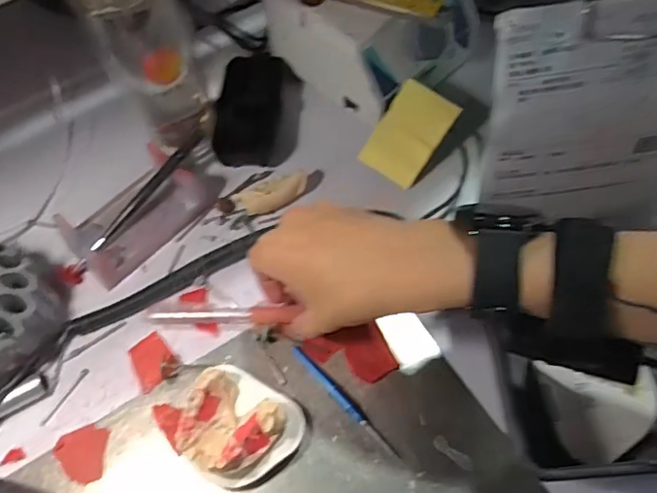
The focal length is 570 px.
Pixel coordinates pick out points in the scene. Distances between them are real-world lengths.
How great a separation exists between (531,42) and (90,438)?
0.358 meters

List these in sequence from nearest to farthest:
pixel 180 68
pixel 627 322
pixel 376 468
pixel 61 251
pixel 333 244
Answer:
pixel 627 322 → pixel 333 244 → pixel 376 468 → pixel 180 68 → pixel 61 251

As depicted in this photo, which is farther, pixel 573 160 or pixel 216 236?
pixel 216 236

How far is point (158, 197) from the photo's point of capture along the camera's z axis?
449 mm

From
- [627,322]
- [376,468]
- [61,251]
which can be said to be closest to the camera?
[627,322]

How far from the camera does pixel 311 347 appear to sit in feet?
1.299

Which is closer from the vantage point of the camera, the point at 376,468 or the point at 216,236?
the point at 376,468

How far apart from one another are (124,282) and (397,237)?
238mm

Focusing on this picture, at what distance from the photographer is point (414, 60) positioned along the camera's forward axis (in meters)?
0.450

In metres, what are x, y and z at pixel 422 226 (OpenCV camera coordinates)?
(0.050, -0.010, 0.298)

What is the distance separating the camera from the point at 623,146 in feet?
1.065

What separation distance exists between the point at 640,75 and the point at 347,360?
0.797 ft

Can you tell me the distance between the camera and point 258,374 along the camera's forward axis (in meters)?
0.386

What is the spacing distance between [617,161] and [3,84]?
23.36 inches

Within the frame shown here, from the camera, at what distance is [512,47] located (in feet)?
0.930

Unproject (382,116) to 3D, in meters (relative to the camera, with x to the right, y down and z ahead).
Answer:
(0.044, -0.105, 0.461)

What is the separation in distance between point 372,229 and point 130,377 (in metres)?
0.212

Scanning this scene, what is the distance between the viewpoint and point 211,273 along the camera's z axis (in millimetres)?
423

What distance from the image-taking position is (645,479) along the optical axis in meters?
0.340

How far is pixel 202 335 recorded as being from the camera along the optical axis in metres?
0.406

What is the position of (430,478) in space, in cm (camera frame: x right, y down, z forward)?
(6.3, 14.4, 35.0)

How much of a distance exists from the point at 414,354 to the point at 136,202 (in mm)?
239
